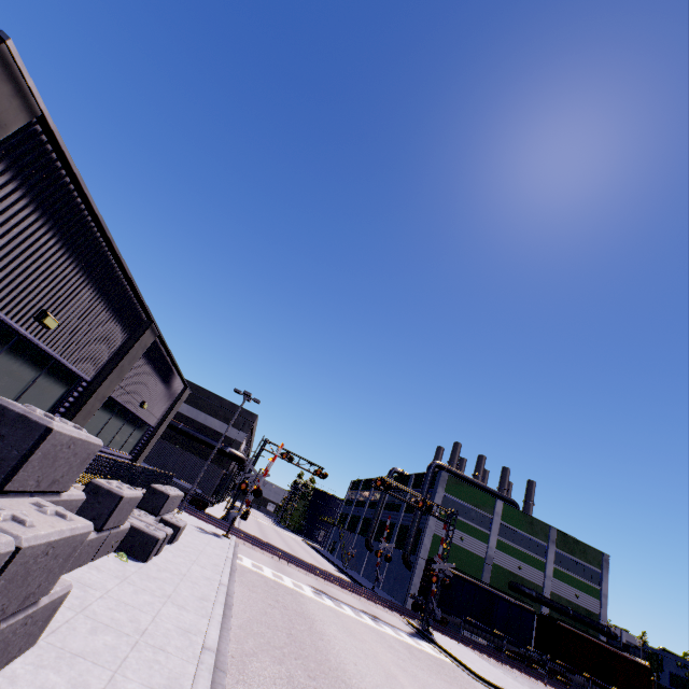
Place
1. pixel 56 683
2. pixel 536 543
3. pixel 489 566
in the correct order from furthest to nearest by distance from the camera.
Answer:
pixel 536 543 → pixel 489 566 → pixel 56 683

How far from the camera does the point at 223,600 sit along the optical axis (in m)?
11.2

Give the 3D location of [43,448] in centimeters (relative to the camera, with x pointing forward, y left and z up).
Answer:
(476, 416, -143)

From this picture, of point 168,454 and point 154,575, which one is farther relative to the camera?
point 168,454

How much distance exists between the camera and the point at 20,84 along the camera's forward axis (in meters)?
4.67

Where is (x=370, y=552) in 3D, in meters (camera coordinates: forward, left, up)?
(51.03, -3.91, -30.86)

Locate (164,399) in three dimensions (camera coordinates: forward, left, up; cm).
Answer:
(1661, 869, -267)

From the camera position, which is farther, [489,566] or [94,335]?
[489,566]

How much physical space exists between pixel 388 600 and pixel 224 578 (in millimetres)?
27343

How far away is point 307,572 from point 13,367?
89.5ft

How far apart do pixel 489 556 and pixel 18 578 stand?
47.7 meters

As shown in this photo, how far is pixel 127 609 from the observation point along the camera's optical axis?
7.63 m

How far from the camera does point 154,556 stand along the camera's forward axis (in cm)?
1238

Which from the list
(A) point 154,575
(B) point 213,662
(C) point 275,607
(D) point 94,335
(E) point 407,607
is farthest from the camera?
(E) point 407,607

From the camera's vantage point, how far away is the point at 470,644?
30844 mm

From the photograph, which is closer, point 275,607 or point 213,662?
point 213,662

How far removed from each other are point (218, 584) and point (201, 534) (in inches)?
391

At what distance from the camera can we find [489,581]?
129 feet

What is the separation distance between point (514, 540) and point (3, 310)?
169ft

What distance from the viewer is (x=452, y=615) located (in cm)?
3272

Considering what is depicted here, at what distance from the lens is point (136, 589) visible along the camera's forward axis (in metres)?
8.90

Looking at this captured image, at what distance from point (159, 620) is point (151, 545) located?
4.14 m

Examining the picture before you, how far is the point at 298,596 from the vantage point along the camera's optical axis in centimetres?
1853
